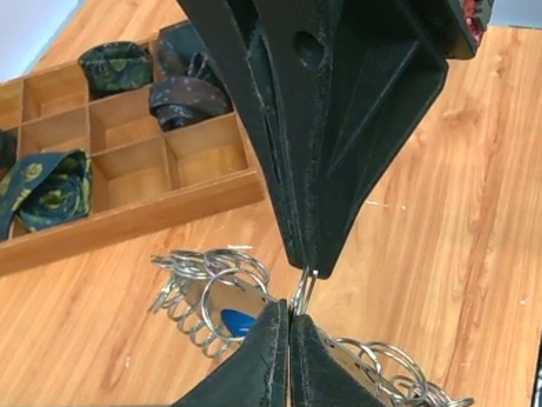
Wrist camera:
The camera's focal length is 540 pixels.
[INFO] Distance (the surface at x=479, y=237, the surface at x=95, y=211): 39 centimeters
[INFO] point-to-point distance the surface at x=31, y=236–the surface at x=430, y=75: 48 centimeters
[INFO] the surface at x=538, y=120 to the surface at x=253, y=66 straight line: 52 centimeters
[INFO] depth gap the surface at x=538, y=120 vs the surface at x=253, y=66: 43 centimeters
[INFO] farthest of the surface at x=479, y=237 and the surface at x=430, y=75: The surface at x=479, y=237
